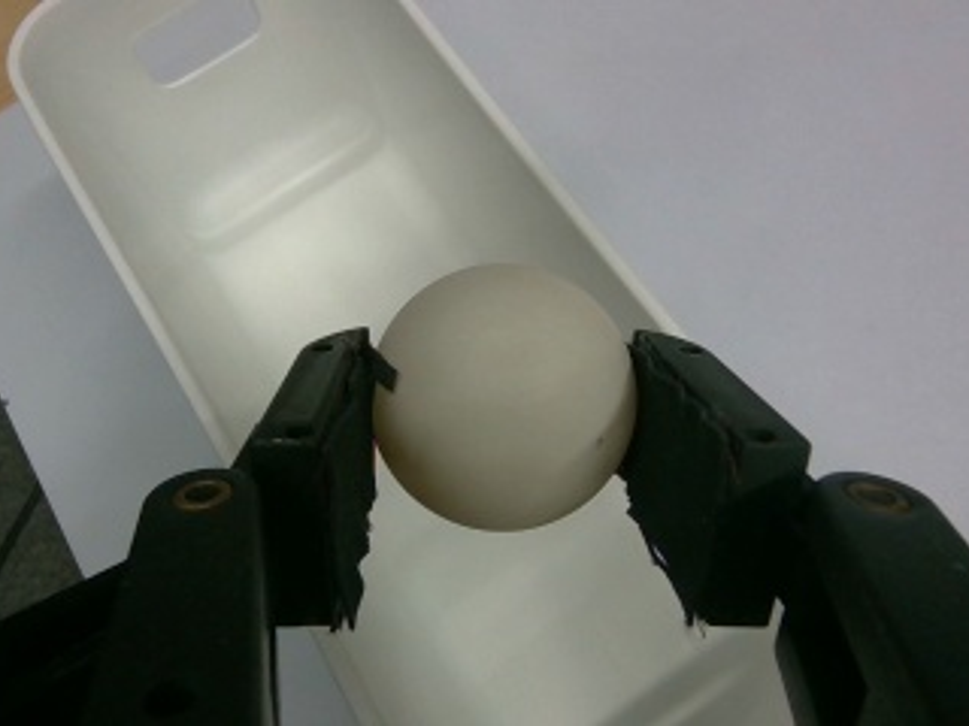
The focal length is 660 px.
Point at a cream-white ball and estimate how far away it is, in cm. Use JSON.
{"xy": [504, 418], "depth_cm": 9.1}
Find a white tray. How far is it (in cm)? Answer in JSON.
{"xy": [307, 176], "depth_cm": 26.0}
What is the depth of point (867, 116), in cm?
24.3
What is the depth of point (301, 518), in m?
0.076
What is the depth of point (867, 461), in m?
0.210
